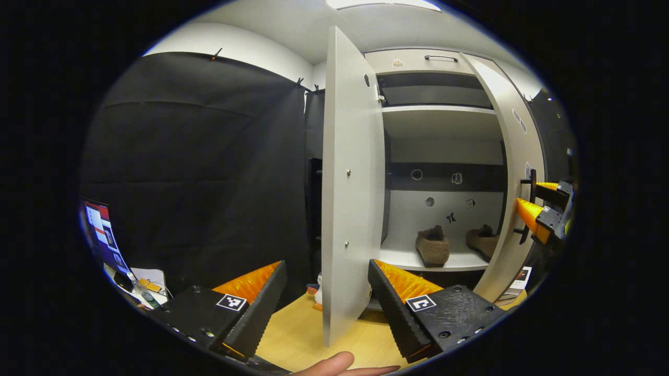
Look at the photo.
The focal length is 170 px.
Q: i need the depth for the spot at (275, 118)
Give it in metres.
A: From where the picture was taken, the spot at (275, 118) is about 0.845 m away.
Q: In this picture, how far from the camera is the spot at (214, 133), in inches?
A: From the viewpoint of this photo, the spot at (214, 133) is 21.5 in away.
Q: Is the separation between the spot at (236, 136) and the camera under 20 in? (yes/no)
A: No.
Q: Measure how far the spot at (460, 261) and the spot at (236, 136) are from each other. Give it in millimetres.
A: Between the spot at (460, 261) and the spot at (236, 136), the distance is 980 mm.
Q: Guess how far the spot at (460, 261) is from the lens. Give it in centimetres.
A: The spot at (460, 261) sits 30.0 cm from the camera.
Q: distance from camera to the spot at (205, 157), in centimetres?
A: The distance between the lens and the spot at (205, 157) is 52.2 cm.
